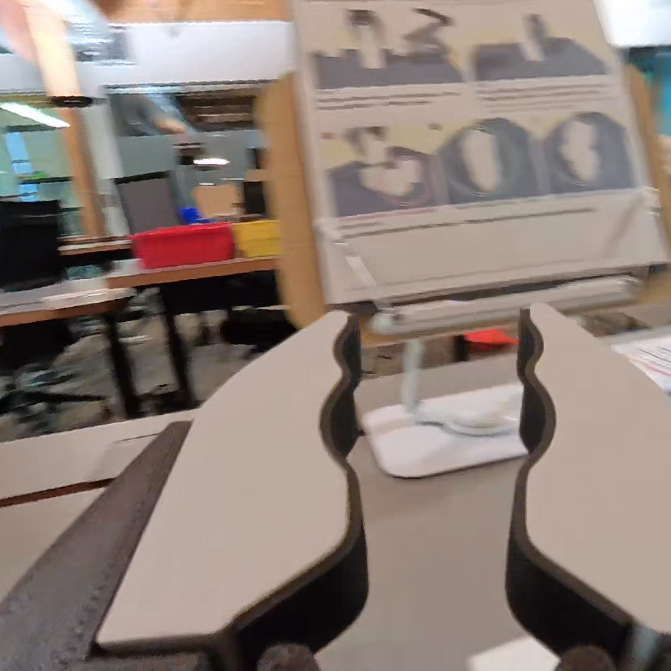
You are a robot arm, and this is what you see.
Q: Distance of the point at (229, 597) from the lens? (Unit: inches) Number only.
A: 2.7
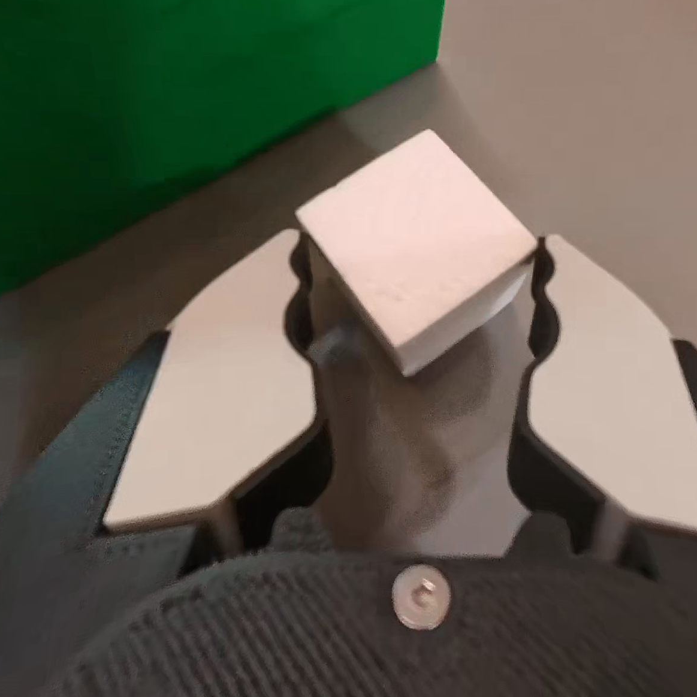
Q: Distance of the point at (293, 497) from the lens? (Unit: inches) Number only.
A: 3.1
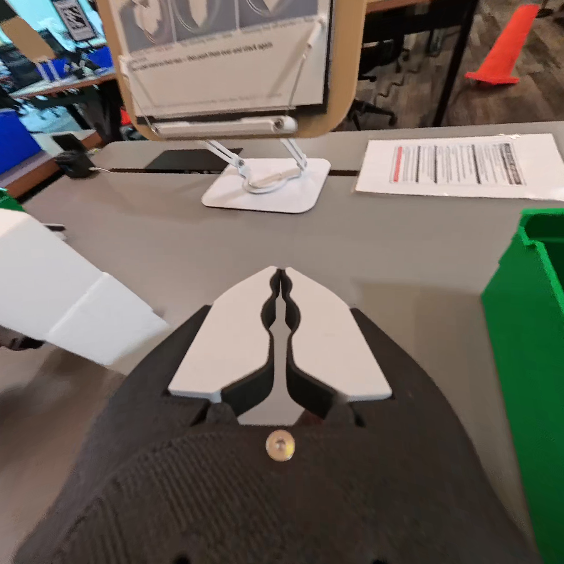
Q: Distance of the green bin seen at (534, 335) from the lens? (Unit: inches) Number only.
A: 6.3
